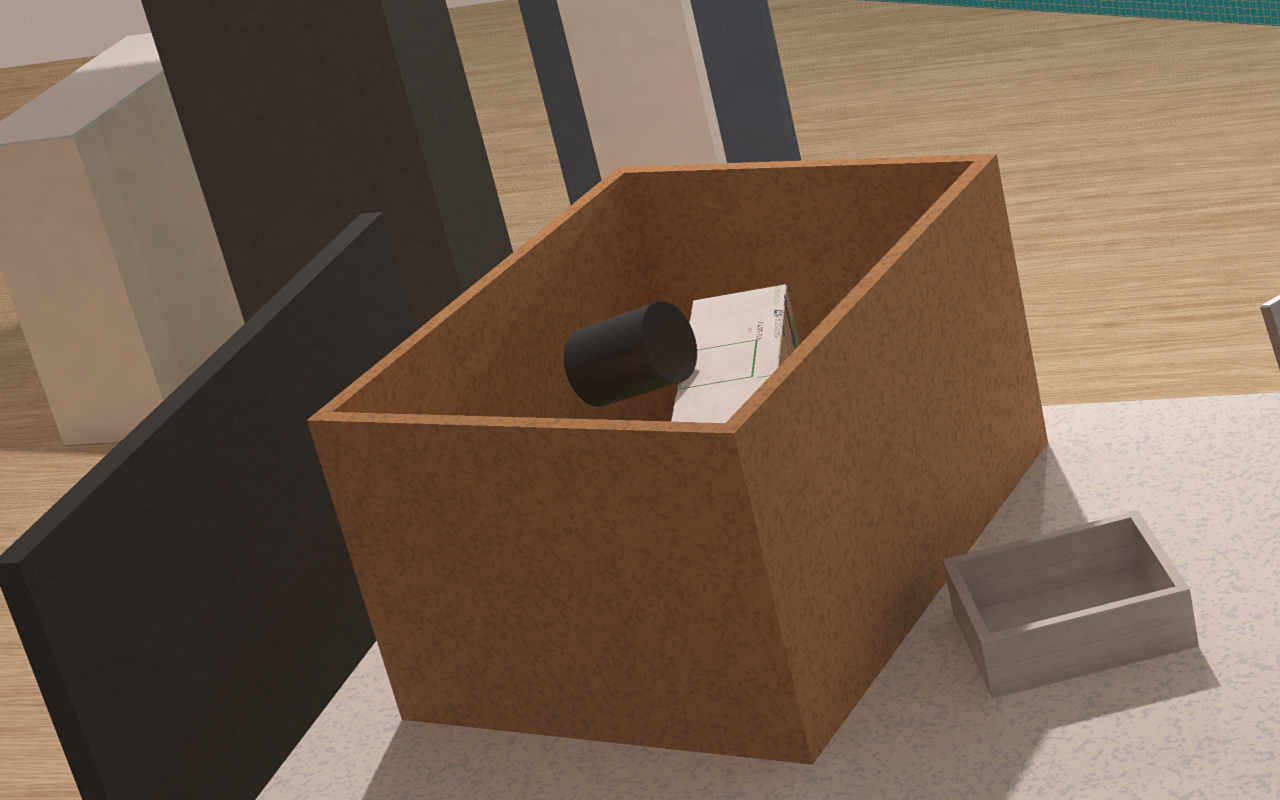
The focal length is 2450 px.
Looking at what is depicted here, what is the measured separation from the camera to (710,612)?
141.6 centimetres

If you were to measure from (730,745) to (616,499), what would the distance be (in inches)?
6.70

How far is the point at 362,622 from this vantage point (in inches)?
72.57

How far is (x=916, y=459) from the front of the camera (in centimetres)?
154.8

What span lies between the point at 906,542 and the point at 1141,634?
16.5 centimetres

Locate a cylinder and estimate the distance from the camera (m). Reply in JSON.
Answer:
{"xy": [630, 354], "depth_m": 1.535}

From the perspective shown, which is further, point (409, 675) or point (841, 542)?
point (409, 675)

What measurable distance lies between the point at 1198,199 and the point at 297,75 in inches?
61.73

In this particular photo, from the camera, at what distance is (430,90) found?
3761 mm

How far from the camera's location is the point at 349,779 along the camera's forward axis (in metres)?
1.54

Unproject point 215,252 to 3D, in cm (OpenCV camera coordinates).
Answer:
(-77.0, -26.7, 443.9)

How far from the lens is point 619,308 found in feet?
5.86

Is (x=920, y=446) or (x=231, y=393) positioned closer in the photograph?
(x=920, y=446)

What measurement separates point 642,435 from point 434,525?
0.588 feet

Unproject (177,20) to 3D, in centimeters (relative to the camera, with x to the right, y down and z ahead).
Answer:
(-71.0, -58.3, 376.0)

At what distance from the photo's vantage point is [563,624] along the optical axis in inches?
58.20

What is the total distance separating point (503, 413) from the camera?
1.66 metres

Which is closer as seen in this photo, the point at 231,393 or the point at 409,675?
the point at 409,675
